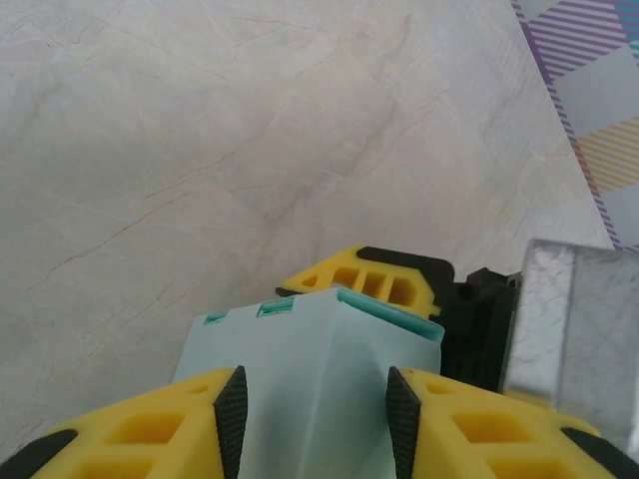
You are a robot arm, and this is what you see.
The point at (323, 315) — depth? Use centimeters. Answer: 10.5 centimeters
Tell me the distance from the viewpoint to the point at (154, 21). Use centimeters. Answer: 19.0 centimeters
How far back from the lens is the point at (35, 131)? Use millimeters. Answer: 150 millimeters
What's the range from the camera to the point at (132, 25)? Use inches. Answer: 7.2 inches
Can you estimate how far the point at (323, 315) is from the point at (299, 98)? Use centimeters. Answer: 16.8 centimeters
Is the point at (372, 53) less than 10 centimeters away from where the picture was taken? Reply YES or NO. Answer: NO
